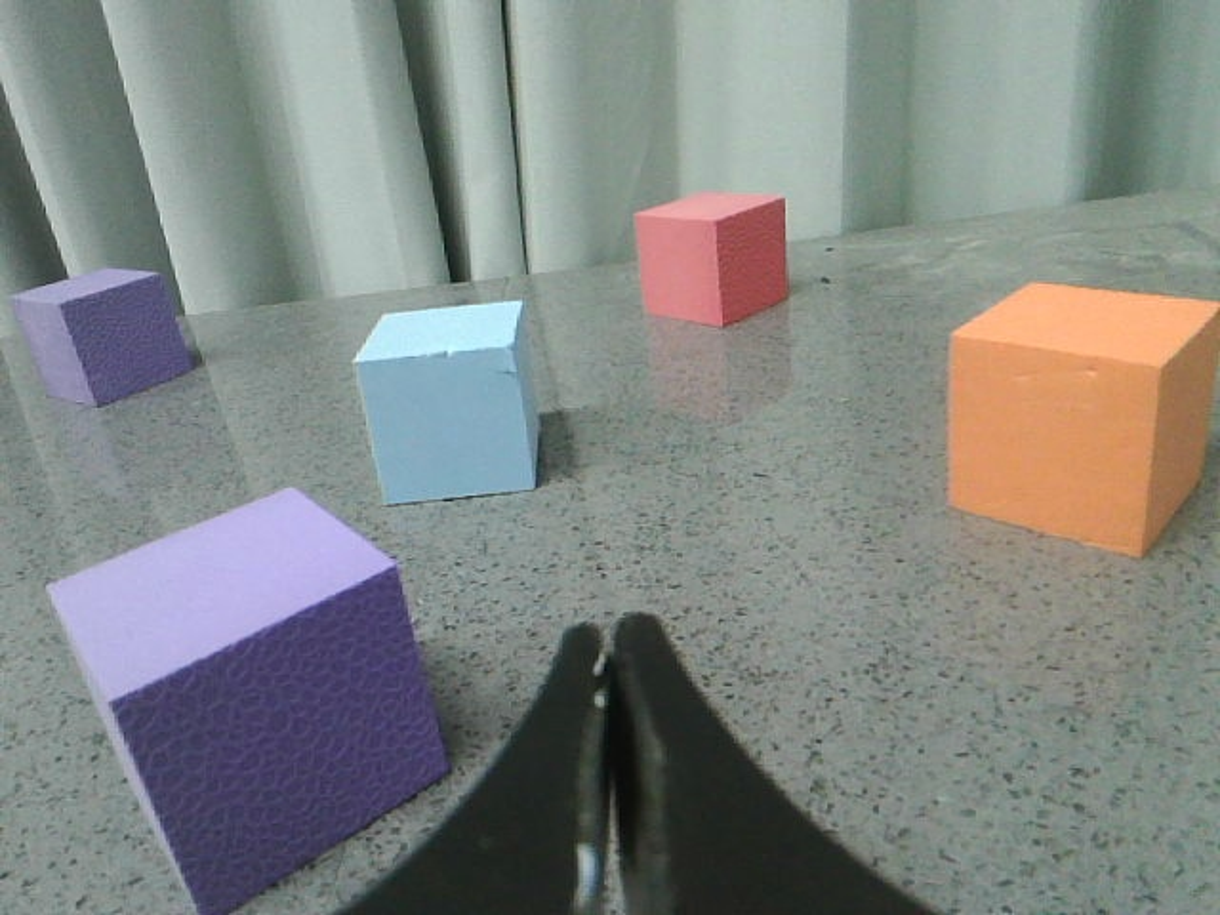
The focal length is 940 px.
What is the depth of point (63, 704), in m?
0.28
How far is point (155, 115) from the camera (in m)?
0.64
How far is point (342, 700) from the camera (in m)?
0.21
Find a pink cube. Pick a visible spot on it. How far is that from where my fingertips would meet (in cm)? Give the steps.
Where the fingertips would meet: at (628, 693), depth ≈ 11.7 cm
Pink cube: at (713, 252), depth ≈ 50.3 cm
Ahead = object depth - fingertip depth = 50.3 - 11.7 = 38.6 cm
Right of the fingertips ≈ 5.6 cm
Down from the fingertips ≈ -13.0 cm
Straight-line distance = sqrt(ahead^2 + right^2 + down^2) = sqrt(38.6^2 + 5.6^2 + (-13.0)^2) = 41.1 cm
